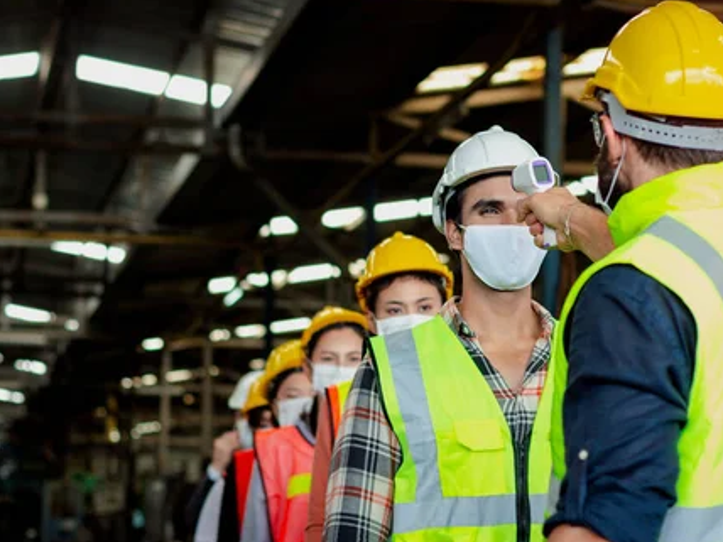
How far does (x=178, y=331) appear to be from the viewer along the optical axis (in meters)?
25.1

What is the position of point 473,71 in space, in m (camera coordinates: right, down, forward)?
(1.00, -1.77, 12.04)

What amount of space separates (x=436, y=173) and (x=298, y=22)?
530 cm

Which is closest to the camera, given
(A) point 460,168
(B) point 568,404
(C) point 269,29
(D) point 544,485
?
(B) point 568,404

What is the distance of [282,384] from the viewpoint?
6.88 meters

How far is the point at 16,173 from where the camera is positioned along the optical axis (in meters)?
18.9

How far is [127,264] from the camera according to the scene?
64.7 feet

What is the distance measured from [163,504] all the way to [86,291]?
4.79 meters

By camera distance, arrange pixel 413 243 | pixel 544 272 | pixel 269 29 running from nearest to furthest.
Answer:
1. pixel 413 243
2. pixel 544 272
3. pixel 269 29

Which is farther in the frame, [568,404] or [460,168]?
[460,168]

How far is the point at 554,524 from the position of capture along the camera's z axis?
73.5 inches

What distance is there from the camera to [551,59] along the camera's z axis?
28.4 ft

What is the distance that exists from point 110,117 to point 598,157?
1090 cm

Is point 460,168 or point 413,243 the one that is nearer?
point 460,168

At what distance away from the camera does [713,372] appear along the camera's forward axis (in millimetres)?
1866

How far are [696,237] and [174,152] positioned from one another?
36.5 feet

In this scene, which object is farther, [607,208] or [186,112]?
[186,112]

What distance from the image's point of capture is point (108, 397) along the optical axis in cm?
3499

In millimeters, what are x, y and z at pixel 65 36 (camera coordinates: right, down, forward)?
(-3001, -2379, 13851)

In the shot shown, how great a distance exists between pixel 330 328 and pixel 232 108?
7.20 m

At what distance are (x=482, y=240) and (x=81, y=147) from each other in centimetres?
1040

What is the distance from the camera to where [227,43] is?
13505 millimetres

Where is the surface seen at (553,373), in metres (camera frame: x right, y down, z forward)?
(0.29, 0.16, 2.05)
